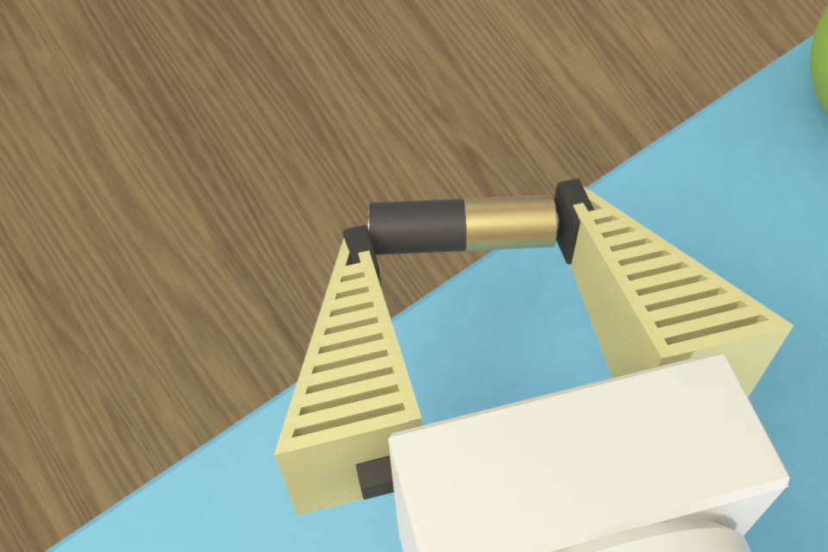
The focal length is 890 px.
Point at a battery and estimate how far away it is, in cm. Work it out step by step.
Position in the image: (463, 224)
Edge pixels: (368, 228), (559, 220)
Apparent size = √((559 − 368)² + (228 − 220)²) = 191 px
Physical size ≈ 5.0 cm
Distance = focal length × physical size ÷ apparent size = 890 × 5.0 ÷ 191 = 23.3 cm
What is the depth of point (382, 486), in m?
0.198
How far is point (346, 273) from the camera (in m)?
0.220
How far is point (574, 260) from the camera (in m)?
0.241
